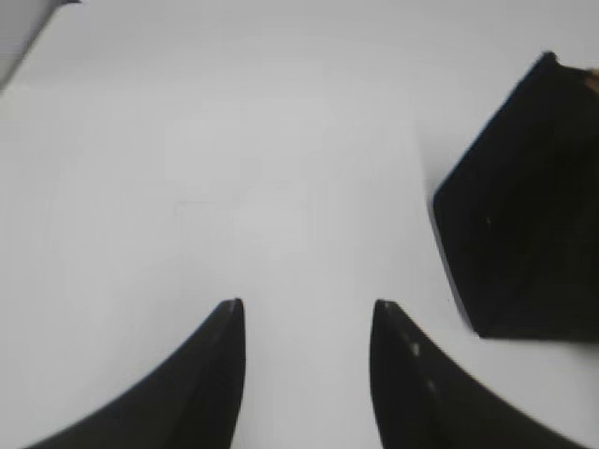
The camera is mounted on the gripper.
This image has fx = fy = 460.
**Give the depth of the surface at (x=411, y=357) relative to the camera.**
8.9 cm.

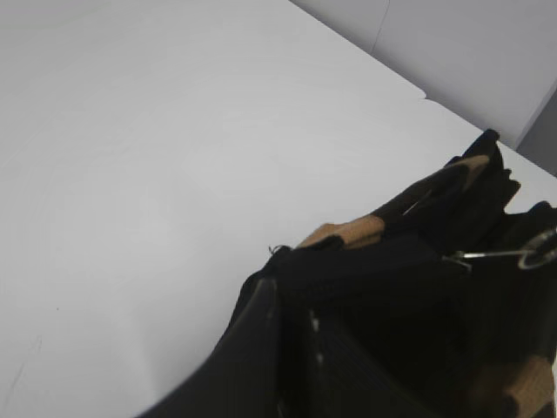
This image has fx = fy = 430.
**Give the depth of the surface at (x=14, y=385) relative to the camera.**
27.0 cm.

